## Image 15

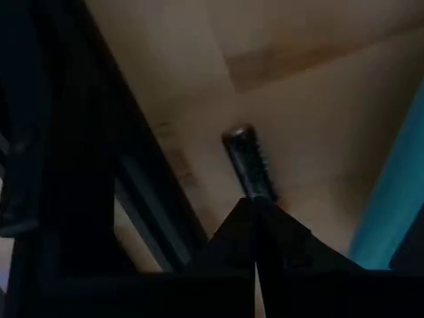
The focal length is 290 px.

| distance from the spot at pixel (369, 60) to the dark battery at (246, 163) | 62 millimeters |
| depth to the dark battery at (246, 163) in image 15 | 127 millimeters |
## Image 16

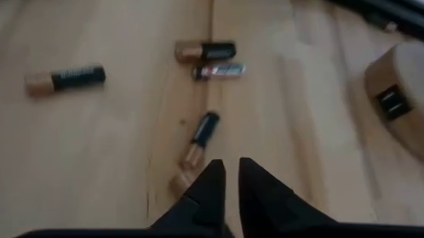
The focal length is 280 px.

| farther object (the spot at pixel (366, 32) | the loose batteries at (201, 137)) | the spot at pixel (366, 32) |
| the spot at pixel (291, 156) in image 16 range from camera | 202 millimeters |
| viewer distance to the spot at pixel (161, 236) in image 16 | 35 millimeters |
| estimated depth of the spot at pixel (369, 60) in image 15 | 100 millimeters |
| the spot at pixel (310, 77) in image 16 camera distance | 260 millimeters |
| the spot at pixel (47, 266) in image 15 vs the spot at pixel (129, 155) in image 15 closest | the spot at pixel (47, 266) in image 15 |
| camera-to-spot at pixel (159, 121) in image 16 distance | 175 millimeters |
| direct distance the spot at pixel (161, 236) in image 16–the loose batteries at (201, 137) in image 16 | 139 millimeters |
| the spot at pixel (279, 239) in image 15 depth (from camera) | 70 millimeters |
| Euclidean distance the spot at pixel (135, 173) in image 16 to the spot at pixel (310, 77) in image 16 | 184 millimeters |
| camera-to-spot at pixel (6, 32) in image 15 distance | 94 millimeters |
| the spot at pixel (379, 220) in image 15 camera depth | 101 millimeters |
